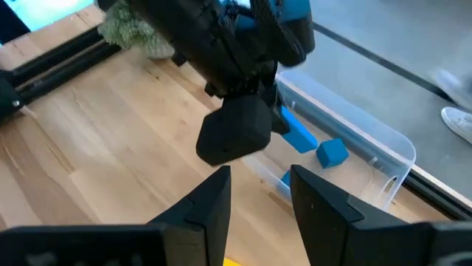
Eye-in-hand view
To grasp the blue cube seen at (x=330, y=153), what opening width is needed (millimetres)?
39
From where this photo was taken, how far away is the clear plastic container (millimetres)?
354
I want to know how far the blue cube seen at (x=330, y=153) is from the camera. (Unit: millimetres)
328
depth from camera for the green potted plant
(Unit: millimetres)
366
